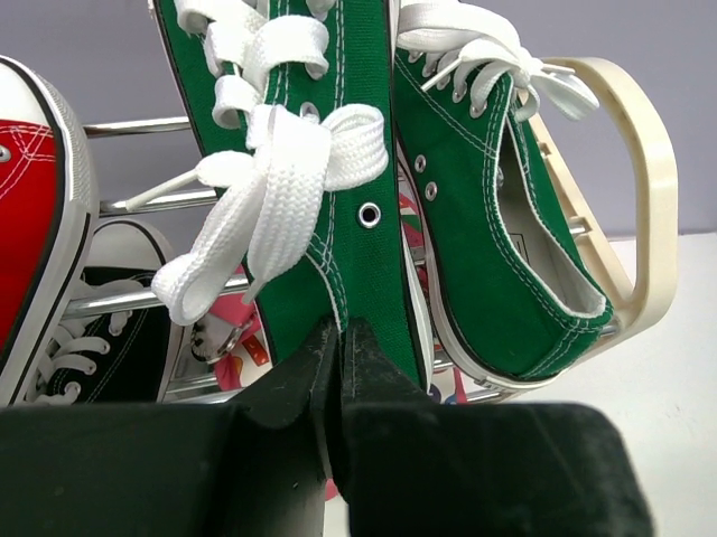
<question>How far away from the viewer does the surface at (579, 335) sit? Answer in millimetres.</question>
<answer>about 141 millimetres</answer>
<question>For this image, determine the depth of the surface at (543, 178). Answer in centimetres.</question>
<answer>about 20.5 centimetres</answer>
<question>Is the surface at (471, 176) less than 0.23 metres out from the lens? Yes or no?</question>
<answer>yes</answer>
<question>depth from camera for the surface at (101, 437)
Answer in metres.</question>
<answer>about 0.032 metres</answer>
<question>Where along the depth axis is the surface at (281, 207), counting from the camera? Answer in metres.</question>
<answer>about 0.100 metres</answer>
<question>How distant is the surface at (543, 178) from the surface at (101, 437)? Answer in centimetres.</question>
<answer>about 21.1 centimetres</answer>
